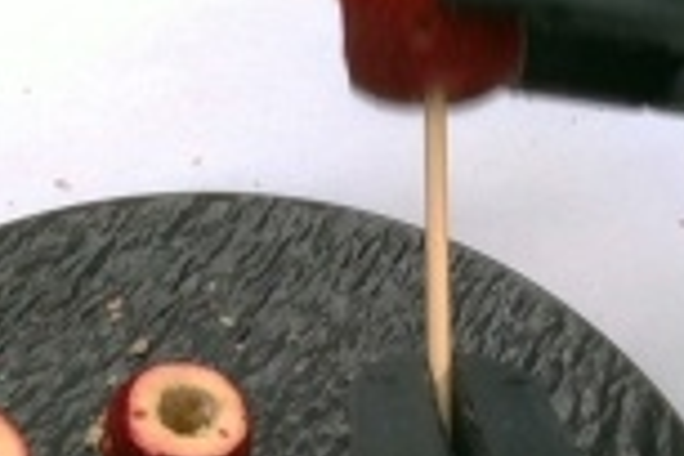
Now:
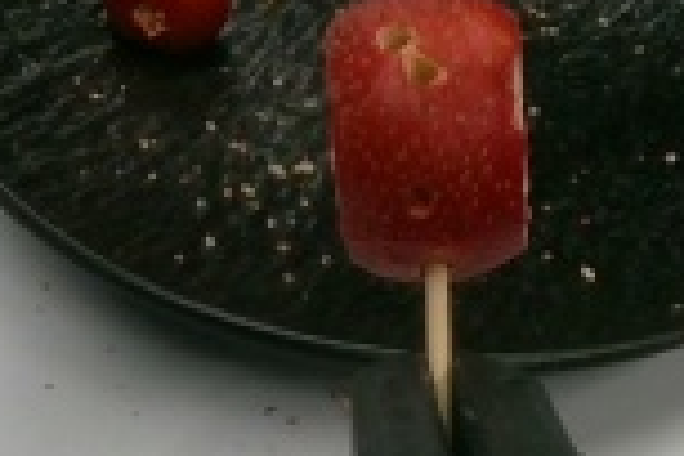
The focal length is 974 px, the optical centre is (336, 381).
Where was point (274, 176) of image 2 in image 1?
out of view
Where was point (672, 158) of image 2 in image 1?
out of view
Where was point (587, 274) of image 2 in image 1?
out of view
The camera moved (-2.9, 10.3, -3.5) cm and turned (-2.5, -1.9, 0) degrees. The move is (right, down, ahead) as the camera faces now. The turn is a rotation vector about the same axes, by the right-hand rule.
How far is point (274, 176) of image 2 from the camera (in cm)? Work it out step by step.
In image 1: out of view, so can't triangulate
Estimated depth ≈ 20.4 cm
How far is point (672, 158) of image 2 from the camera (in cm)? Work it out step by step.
In image 1: out of view, so can't triangulate
Estimated depth ≈ 21.8 cm
